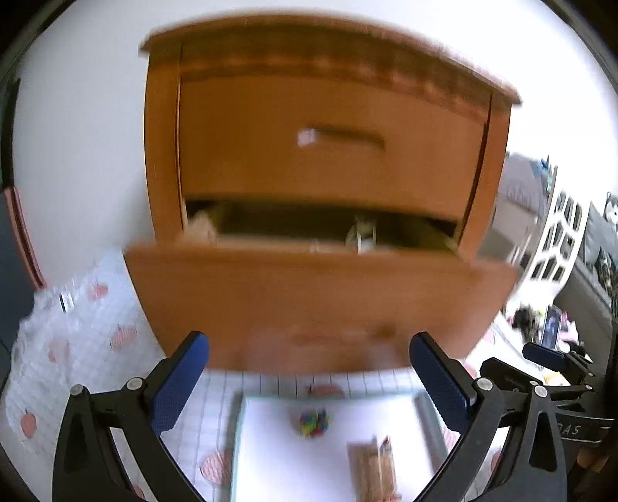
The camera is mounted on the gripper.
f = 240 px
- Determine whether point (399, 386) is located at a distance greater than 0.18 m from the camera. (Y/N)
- Y
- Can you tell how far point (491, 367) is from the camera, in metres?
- approx. 0.110 m
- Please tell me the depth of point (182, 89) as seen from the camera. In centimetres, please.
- approx. 18.1 cm
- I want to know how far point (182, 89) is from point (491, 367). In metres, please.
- approx. 0.375 m
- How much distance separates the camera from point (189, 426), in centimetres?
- approx. 26.6 cm
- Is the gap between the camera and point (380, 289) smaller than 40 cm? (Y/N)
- Y
